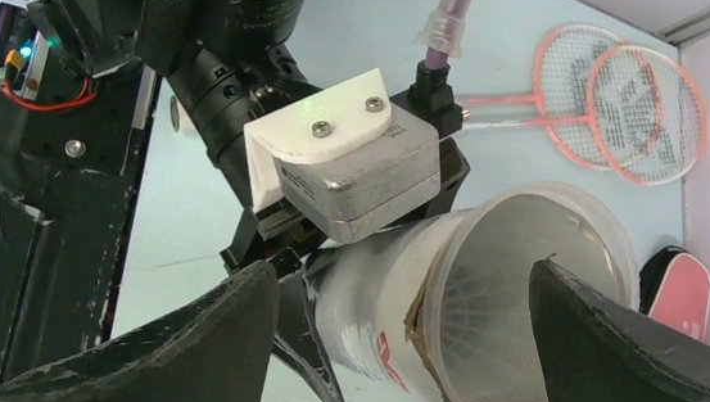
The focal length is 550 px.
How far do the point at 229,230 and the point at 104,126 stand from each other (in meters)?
0.132

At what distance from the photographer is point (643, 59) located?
2.515ft

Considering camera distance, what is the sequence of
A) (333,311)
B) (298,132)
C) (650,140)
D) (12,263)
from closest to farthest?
(298,132)
(333,311)
(12,263)
(650,140)

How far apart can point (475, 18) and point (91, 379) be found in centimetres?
66.0

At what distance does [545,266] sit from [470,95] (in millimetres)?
532

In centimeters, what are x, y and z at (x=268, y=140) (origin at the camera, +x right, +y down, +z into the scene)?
(-2.5, -1.8, 17.0)

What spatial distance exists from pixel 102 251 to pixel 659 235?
2.248 feet

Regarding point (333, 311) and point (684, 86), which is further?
point (684, 86)

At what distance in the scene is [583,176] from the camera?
692 mm

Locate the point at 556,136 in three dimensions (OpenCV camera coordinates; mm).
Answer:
(254, -81, 675)

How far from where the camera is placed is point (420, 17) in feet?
2.059

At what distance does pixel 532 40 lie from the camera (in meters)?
0.693

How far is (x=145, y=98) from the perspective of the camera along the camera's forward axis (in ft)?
1.610

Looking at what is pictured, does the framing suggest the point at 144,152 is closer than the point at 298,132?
No

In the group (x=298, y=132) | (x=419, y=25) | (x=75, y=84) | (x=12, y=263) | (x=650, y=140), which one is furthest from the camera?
(x=650, y=140)

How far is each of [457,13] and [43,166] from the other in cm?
39.6

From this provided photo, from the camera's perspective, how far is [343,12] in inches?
23.16

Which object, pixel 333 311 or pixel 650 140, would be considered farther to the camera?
pixel 650 140

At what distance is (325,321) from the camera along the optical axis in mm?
240

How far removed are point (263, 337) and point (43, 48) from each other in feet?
1.419

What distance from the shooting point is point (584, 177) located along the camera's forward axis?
0.692 meters

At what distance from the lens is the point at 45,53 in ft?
1.531

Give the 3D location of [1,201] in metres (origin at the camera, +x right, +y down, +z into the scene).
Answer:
(-0.265, 0.000, 0.439)
